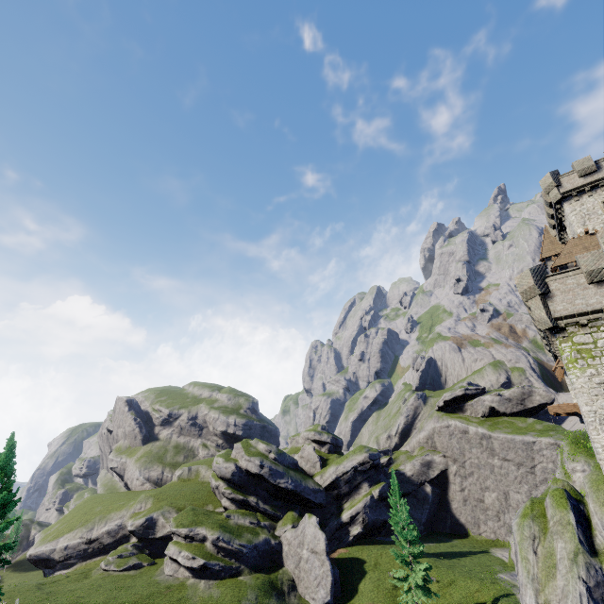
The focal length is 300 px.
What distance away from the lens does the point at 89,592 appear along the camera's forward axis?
34094 millimetres

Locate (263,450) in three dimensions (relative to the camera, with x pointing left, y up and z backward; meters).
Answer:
(6.40, -24.90, -50.59)

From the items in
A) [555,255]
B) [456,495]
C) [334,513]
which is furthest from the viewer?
[456,495]

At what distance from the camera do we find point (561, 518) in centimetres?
1661

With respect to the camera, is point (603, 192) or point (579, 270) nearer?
point (579, 270)

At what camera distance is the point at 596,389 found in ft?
54.3

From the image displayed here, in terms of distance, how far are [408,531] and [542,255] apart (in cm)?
3877

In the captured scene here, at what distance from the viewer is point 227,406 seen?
3046 inches

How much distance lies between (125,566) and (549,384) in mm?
86836

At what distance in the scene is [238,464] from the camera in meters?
48.5

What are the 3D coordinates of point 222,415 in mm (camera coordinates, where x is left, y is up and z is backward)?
(18963, -27042, -71812)

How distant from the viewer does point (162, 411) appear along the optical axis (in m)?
74.9

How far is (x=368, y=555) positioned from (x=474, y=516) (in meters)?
20.3

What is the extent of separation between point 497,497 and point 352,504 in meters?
22.4

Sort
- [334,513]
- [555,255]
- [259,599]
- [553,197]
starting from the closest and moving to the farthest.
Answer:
[553,197] → [259,599] → [555,255] → [334,513]

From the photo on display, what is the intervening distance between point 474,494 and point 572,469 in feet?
80.2

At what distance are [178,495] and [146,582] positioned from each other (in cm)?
1435

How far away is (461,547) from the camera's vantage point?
4462 cm

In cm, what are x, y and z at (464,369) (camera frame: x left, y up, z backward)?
(-4279, -1774, -7938)

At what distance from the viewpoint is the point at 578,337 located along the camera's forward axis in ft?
58.0

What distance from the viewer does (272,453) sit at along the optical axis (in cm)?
5031

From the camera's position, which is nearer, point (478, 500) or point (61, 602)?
point (61, 602)

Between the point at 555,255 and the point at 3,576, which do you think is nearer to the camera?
the point at 555,255
